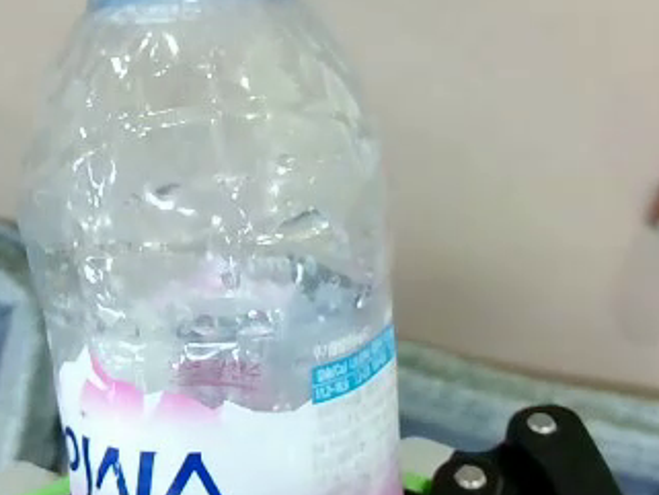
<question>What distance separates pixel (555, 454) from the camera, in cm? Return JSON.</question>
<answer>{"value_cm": 11.2}</answer>
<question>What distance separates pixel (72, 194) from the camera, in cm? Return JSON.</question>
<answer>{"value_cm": 9.3}</answer>
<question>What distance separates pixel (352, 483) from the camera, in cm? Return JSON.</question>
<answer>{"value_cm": 9.9}</answer>
